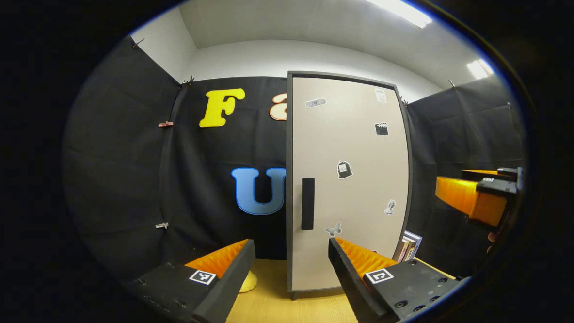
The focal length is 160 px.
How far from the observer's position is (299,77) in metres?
0.414

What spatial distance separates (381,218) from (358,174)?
162mm

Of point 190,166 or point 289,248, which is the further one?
point 190,166

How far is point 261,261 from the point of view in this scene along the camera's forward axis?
2.413 ft

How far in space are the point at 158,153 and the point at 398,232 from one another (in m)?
1.274

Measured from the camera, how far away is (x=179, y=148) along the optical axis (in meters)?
0.839

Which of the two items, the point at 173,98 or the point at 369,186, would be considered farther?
the point at 173,98

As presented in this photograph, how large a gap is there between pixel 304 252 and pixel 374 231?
0.680 feet

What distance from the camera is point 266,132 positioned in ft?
3.030

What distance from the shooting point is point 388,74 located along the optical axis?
1.039 meters

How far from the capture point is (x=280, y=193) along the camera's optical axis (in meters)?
0.850

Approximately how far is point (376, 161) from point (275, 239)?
0.756m

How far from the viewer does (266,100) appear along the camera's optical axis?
969 mm

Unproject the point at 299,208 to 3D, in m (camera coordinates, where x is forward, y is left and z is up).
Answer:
(0.369, -0.032, -0.132)

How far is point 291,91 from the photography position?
40.9cm

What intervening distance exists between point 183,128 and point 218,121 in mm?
264

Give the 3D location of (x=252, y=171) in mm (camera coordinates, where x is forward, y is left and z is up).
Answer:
(867, 195, -67)

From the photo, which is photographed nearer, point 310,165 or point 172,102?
point 310,165

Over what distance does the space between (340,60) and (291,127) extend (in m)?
1.258

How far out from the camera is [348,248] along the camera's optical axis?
0.111 metres

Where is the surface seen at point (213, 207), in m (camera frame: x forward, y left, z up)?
(0.827, 0.447, -0.314)
